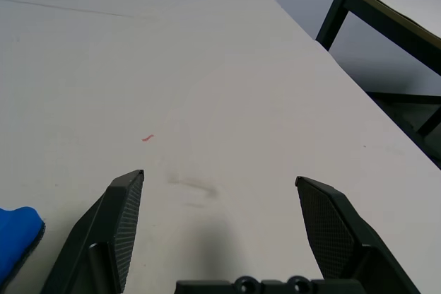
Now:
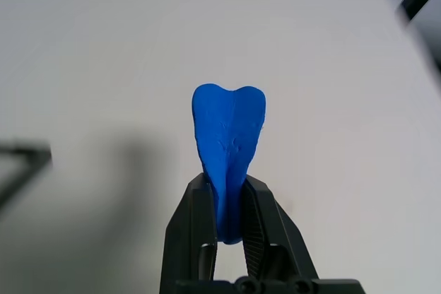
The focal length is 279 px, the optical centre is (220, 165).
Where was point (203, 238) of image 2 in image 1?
on the gripper
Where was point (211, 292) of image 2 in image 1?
on the gripper
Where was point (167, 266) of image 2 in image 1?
on the gripper
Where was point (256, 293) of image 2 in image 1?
on the gripper
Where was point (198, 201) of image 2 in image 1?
on the gripper
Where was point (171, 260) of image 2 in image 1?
on the gripper
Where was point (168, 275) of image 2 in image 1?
on the gripper
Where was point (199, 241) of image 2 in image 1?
on the gripper
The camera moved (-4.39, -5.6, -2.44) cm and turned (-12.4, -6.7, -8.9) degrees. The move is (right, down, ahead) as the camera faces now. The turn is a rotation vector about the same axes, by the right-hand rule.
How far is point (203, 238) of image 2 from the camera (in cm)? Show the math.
Same point in image 1: it moves with the camera, so can't triangulate
Depth by eye ≈ 8.5 cm
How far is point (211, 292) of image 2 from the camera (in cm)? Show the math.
Same point in image 1: it moves with the camera, so can't triangulate
Depth by eye ≈ 6.4 cm
